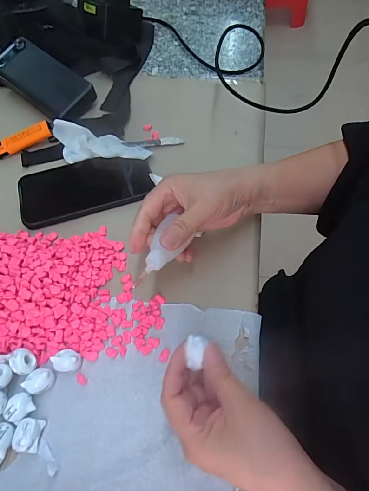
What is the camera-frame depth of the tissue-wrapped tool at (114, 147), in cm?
42.0
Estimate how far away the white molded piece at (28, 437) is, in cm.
27.5
